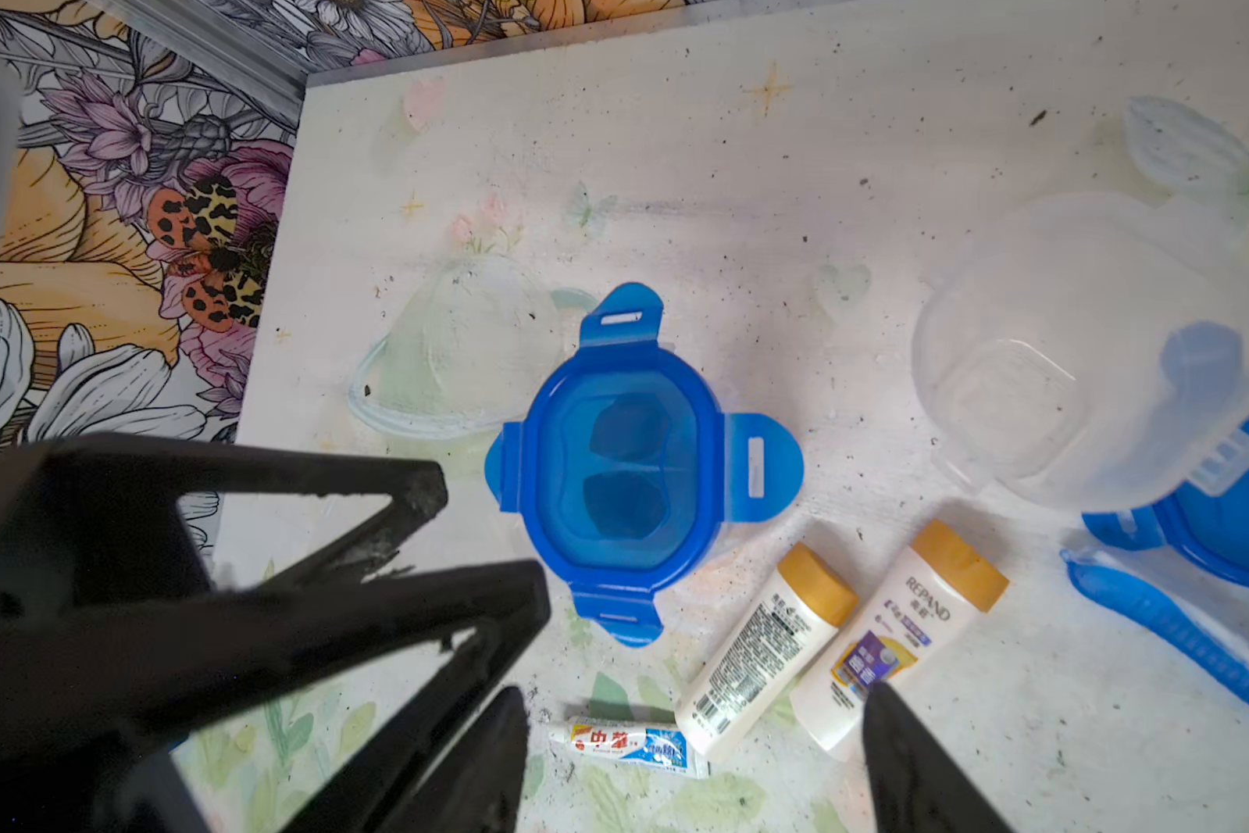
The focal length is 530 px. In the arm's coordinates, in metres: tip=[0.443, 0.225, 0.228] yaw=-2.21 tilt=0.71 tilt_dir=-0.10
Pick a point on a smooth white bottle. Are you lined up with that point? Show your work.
Smooth white bottle: pixel (801, 608)
Going straight down, the gripper lands at: (852, 555)
Offset right in the image: about -0.023 m
Offset up in the image: about -0.025 m
Image right, in the arm's axes = (cos(yaw), sin(yaw)) = (cos(-2.21), sin(-2.21)) = (-0.597, -0.803)
Image up, in the arm's axes = (-sin(yaw), cos(yaw)) = (0.803, -0.597)
Move = offset right * image right + offset up * image up = -0.023 * (-0.597, -0.803) + (-0.025) * (0.803, -0.597) = (-0.006, 0.033) m
Goal = tip + move = (0.443, 0.225) + (-0.006, 0.033) = (0.437, 0.258) m
Length of the move = sqrt((-0.006)^2 + 0.033^2) = 0.034 m
Lined up (within 0.02 m)? 0.034 >= 0.02, so no
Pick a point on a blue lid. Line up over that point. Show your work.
Blue lid: pixel (624, 471)
Going straight down, the gripper lands at: (852, 555)
Offset right in the image: about -0.062 m
Offset up in the image: about 0.040 m
Image right, in the arm's axes = (cos(yaw), sin(yaw)) = (cos(-2.21), sin(-2.21)) = (-0.597, -0.803)
Image up, in the arm's axes = (-sin(yaw), cos(yaw)) = (0.803, -0.597)
Move = offset right * image right + offset up * image up = -0.062 * (-0.597, -0.803) + 0.040 * (0.803, -0.597) = (0.069, 0.026) m
Goal = tip + move = (0.443, 0.225) + (0.069, 0.026) = (0.512, 0.251) m
Length of the move = sqrt(0.069^2 + 0.026^2) = 0.074 m
Already lined up (within 0.02 m)? 0.074 >= 0.02, so no
